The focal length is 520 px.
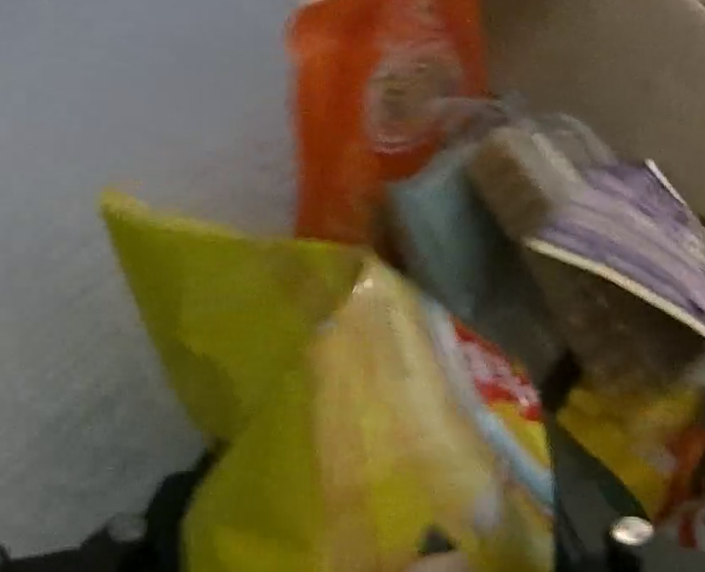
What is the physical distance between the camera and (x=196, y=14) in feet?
0.826

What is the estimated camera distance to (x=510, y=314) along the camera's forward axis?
0.173m

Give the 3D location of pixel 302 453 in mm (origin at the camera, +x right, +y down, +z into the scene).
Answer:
(-7, 24, 72)

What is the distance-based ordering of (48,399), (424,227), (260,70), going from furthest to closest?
(260,70) > (424,227) > (48,399)

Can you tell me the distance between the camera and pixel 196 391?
113mm

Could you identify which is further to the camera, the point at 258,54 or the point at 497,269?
the point at 258,54

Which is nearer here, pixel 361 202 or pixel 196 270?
pixel 196 270

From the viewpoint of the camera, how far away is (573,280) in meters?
0.142

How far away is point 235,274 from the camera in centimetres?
10.1

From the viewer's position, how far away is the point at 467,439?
8.0 cm

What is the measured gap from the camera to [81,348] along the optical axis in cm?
13.6

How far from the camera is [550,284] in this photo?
146 mm

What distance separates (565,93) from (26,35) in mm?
276

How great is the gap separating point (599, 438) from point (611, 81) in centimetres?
18.5

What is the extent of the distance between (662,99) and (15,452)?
31.6 cm

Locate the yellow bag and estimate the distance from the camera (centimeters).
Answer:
(363, 516), 6.7 centimeters

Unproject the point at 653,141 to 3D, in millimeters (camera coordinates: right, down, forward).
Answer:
(167, -82, 248)

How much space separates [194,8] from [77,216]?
164mm
